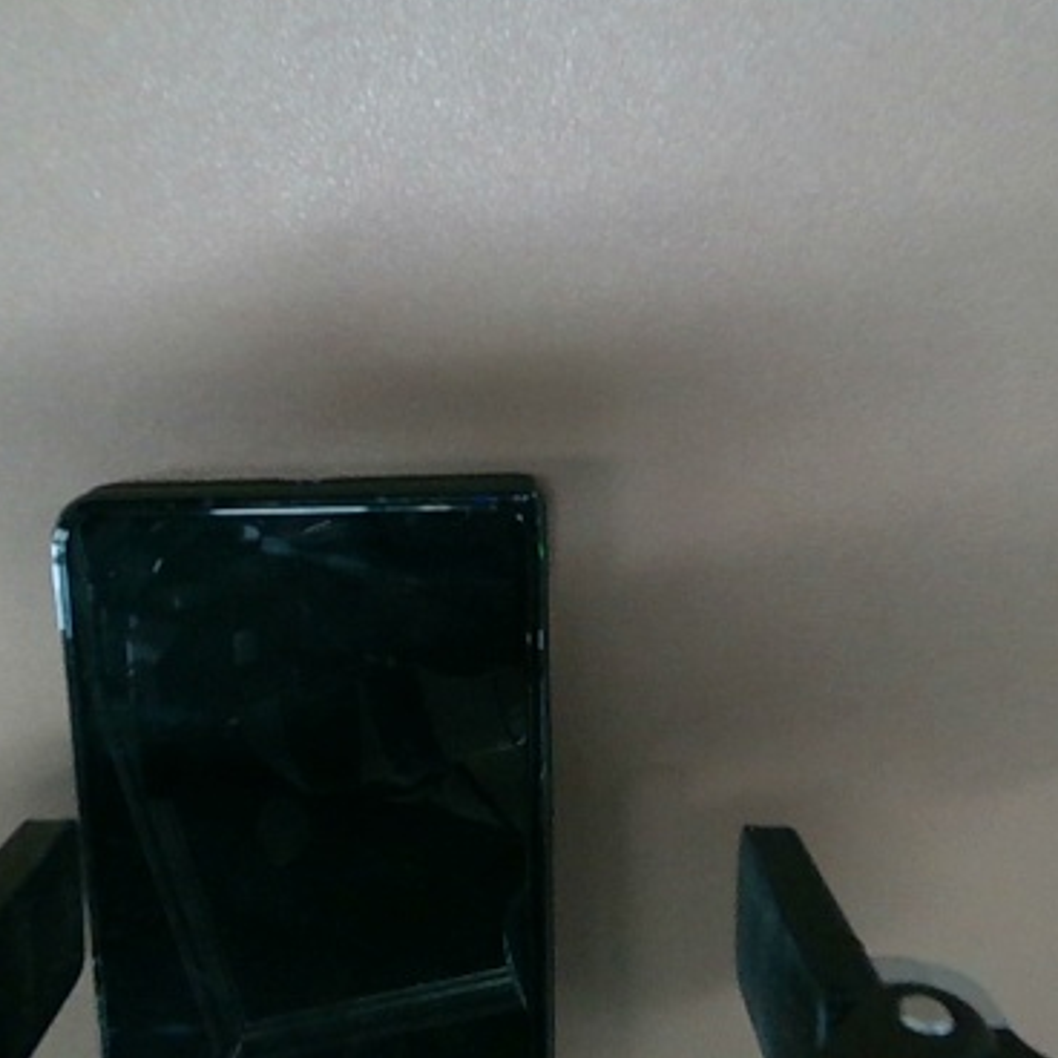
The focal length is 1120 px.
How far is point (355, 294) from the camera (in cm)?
16.3
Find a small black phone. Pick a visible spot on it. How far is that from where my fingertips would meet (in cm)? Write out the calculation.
Where the fingertips would meet: pixel (413, 850), depth ≈ 16.4 cm
Small black phone: pixel (306, 662), depth ≈ 15.1 cm
Forward = object depth − fingertip depth = 15.1 − 16.4 = -1.3 cm
Right of the fingertips ≈ -1.4 cm
Down from the fingertips ≈ -3.1 cm
Straight-line distance = √(forward² + right² + down²) = √((-1.3)² + (-1.4)² + (-3.1)²) = 3.6 cm
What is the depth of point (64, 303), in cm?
16.3
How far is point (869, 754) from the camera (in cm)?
17.8
